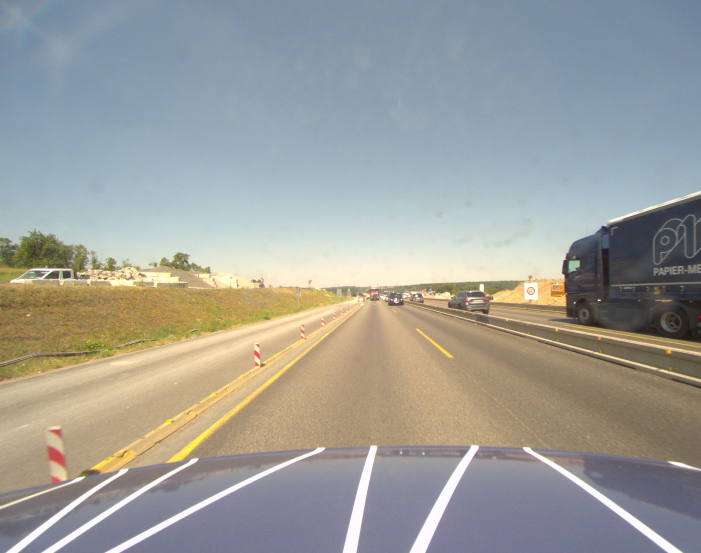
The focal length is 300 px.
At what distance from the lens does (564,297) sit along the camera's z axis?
88.4ft

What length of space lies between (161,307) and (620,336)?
22306mm

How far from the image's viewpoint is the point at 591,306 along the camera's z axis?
36.7ft

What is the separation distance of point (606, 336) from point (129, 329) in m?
19.8

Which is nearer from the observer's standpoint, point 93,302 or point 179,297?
point 93,302

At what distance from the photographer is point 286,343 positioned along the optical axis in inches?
418

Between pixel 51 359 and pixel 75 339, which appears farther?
pixel 75 339

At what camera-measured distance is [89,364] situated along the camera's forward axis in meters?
9.44

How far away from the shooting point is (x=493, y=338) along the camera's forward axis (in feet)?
32.3

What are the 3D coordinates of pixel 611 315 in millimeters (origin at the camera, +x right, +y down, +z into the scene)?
(9512, 1409, 10042)

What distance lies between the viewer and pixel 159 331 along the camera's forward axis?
15.4m

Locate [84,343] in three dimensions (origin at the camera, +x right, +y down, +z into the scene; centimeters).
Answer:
(-940, 245, 1131)

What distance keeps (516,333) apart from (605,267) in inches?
180

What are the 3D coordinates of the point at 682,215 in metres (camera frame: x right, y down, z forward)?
(9.23, -1.70, 7.69)

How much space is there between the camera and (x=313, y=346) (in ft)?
32.7

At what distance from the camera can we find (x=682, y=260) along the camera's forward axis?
7.62 metres

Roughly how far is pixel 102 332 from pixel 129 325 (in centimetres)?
155

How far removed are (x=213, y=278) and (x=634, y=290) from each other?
55.9 meters

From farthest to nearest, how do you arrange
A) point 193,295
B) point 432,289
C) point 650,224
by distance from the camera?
point 432,289 → point 193,295 → point 650,224

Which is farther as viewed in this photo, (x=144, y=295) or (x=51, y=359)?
(x=144, y=295)

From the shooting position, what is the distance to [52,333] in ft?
39.1

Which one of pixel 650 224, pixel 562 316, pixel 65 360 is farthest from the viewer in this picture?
pixel 562 316

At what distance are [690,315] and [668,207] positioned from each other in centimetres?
314
